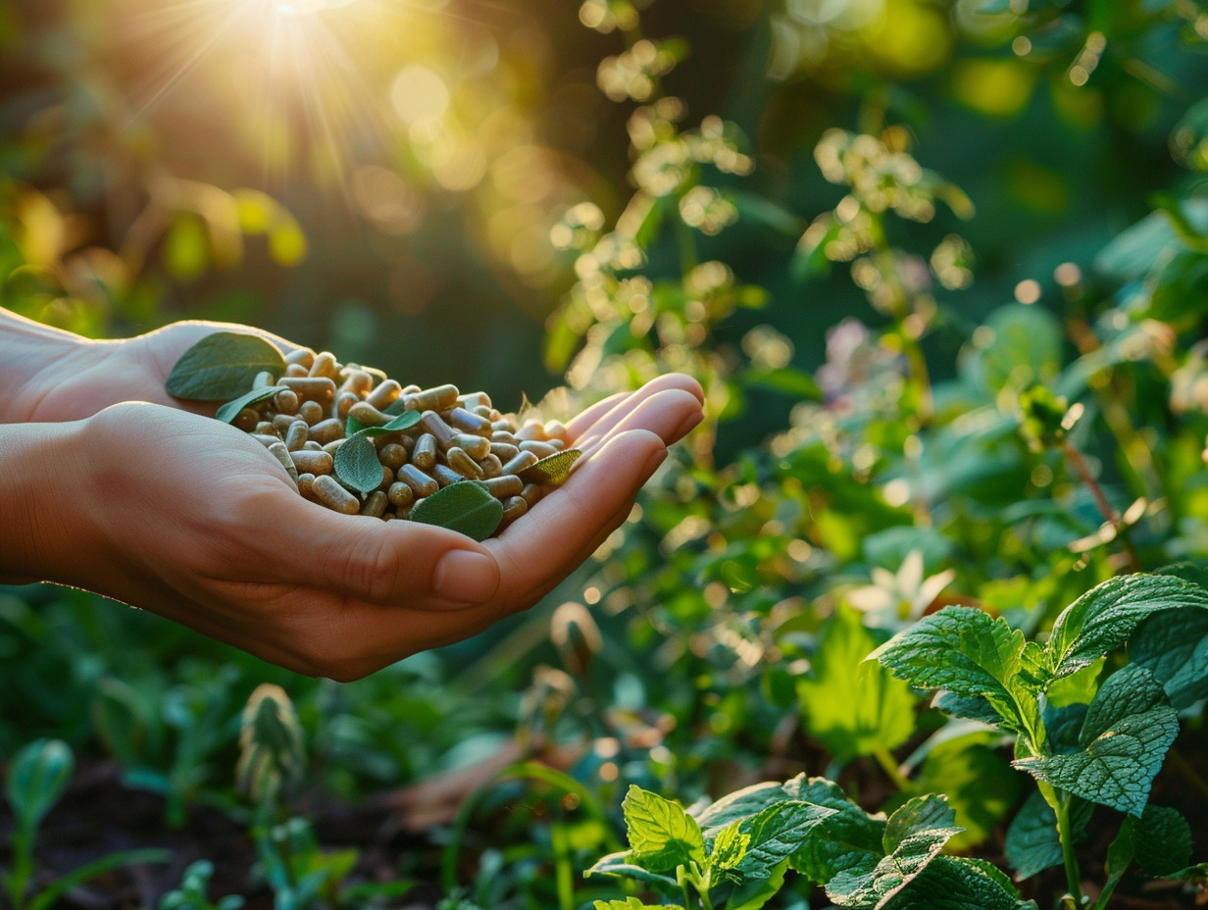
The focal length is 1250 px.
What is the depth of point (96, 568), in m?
0.339
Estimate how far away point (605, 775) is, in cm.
42.7
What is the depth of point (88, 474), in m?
0.321
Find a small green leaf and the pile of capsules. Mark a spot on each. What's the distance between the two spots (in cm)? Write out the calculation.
Small green leaf: at (223, 367), depth ≈ 38.4 cm
Pile of capsules: at (400, 452), depth ≈ 36.1 cm
Gap across the image ≈ 6.4 cm
Depth gap = 38.4 - 36.1 = 2.3 cm
Distance = √(gap across the image² + depth gap²) = √(6.4² + 2.3²) = 6.8 cm
